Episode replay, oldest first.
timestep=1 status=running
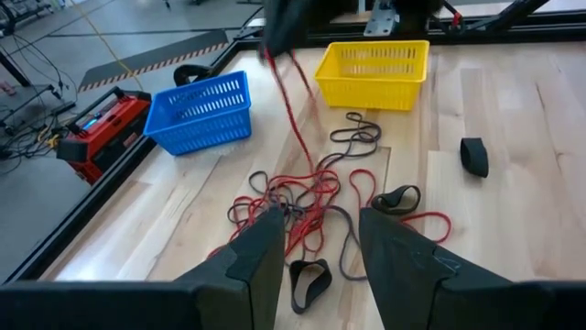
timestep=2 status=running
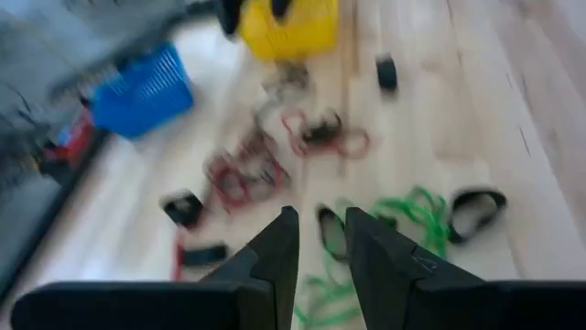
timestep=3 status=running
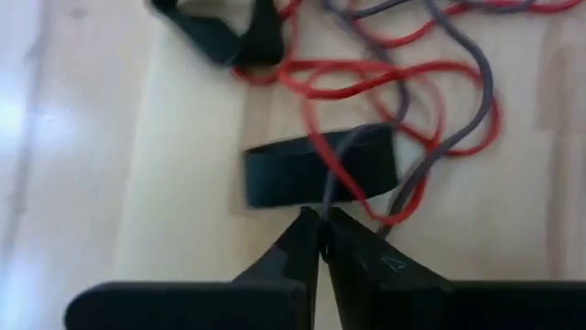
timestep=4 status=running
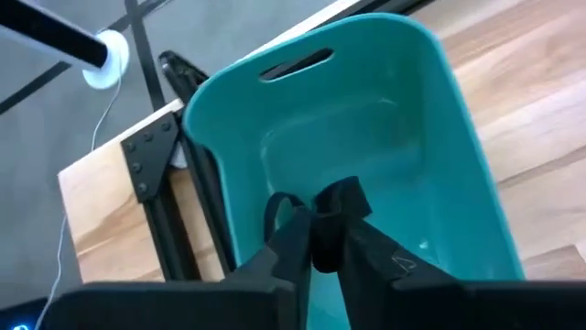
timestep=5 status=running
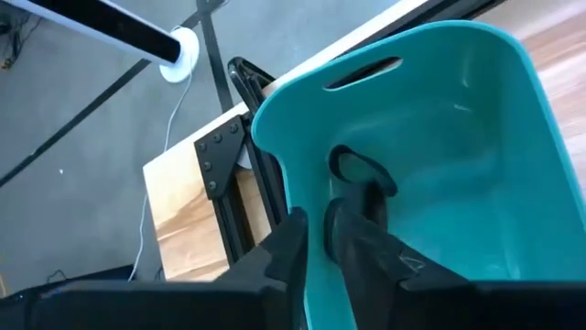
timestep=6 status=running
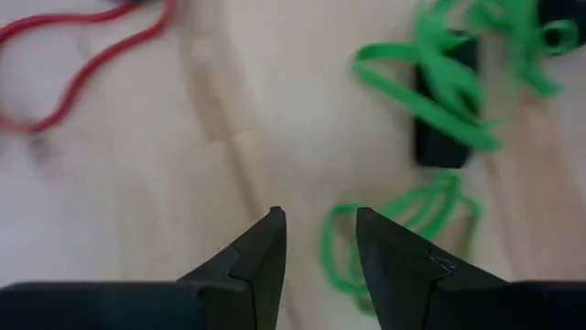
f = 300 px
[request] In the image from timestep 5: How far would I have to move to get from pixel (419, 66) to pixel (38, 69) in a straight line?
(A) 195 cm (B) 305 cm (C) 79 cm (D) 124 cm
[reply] (B)
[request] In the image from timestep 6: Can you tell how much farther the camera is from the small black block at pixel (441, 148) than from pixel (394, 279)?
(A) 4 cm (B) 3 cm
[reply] (A)
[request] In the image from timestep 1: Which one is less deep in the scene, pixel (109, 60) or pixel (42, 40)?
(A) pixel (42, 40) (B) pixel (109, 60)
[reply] (B)
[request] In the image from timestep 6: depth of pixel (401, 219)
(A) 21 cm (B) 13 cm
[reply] (B)
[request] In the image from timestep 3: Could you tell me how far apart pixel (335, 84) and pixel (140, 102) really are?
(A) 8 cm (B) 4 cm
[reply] (A)
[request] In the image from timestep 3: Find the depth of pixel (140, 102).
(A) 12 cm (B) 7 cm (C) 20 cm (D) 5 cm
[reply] (A)
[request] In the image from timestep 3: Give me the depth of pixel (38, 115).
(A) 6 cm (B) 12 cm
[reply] (B)
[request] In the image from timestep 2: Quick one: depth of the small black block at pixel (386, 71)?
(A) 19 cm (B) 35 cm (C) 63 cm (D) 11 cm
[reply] (B)
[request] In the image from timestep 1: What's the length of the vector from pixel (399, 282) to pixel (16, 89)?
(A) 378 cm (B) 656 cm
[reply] (A)
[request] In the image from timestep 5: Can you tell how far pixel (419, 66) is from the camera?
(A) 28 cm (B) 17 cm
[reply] (B)
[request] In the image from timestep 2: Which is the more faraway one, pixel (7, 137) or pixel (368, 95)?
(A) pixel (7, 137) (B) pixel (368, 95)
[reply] (A)
